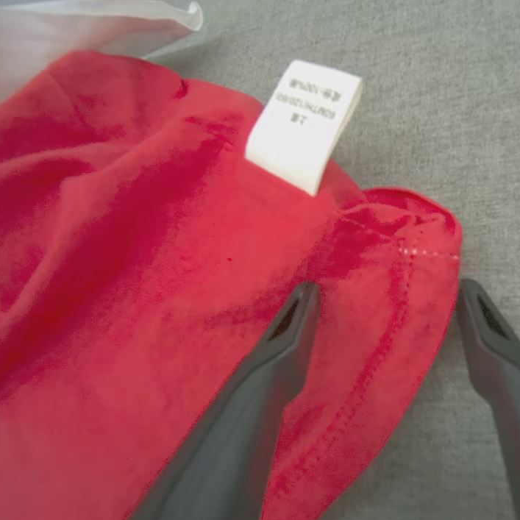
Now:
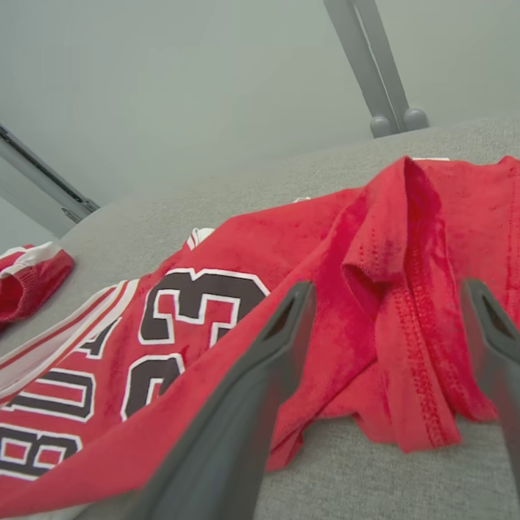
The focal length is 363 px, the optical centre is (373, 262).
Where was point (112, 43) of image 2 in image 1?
out of view
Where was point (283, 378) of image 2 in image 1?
on the gripper
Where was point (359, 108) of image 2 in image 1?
out of view
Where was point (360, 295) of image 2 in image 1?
moved
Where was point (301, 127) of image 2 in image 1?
out of view
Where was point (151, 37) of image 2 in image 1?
out of view
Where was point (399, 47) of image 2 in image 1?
out of view
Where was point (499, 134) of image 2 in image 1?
out of view
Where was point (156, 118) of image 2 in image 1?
out of view
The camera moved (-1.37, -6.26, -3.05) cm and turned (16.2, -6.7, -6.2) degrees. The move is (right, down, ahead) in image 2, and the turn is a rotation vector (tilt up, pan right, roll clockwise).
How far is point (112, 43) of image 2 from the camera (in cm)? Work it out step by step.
Same point in image 1: out of view, so can't triangulate
Depth ≈ 66.2 cm
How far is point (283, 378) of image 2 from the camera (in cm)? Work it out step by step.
Same point in image 1: it moves with the camera, so can't triangulate
Depth ≈ 8.2 cm
